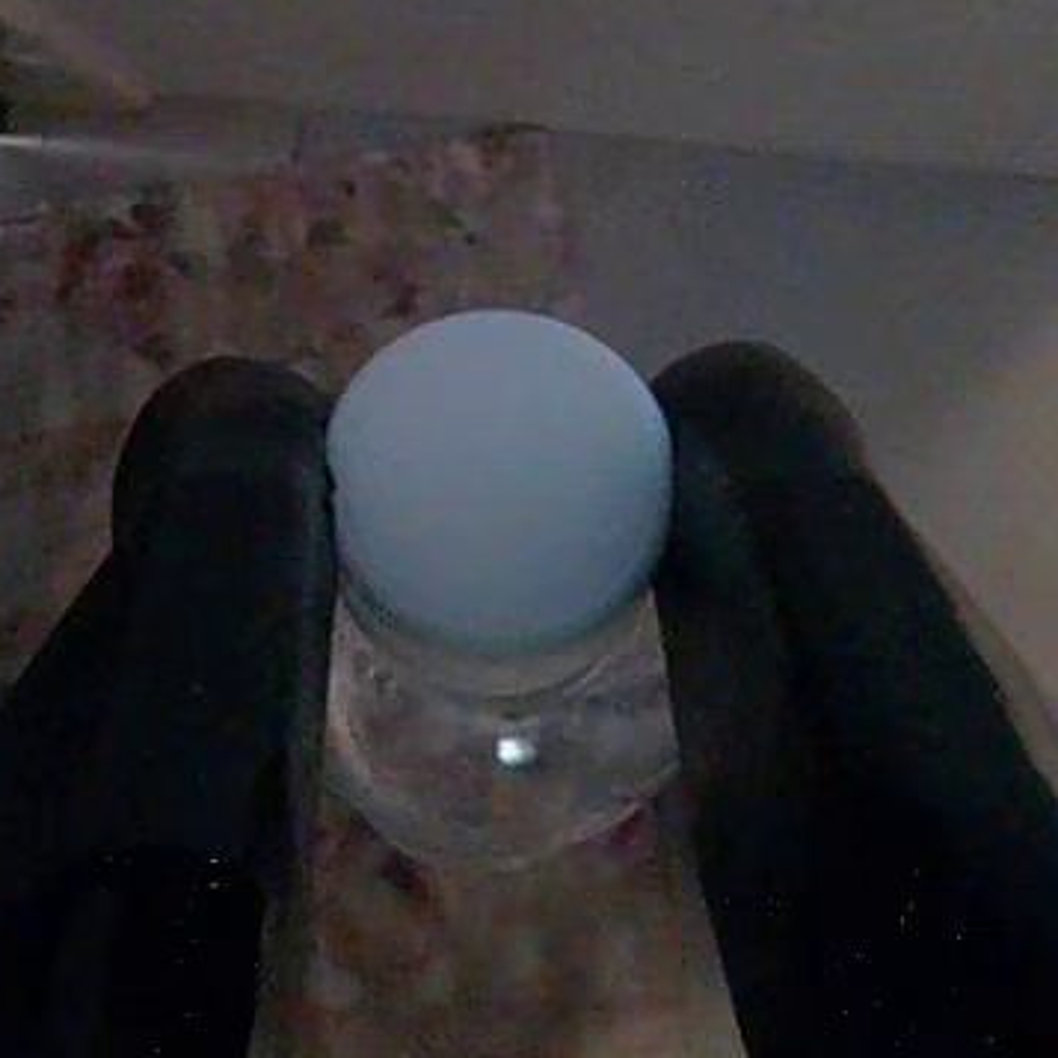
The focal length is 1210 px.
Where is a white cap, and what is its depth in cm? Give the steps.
Position in the image: (499, 446)
Edge pixels: (336, 484), (668, 484)
Span in pixels = 668 - 336 = 332 px
Physical span ~ 2.5 cm
Depth = focal length * physical span / span in pixels = 1210 * 2.5 / 332 = 9.1 cm
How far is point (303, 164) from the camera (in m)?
0.708
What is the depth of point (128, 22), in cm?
57.6
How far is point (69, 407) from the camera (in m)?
0.723
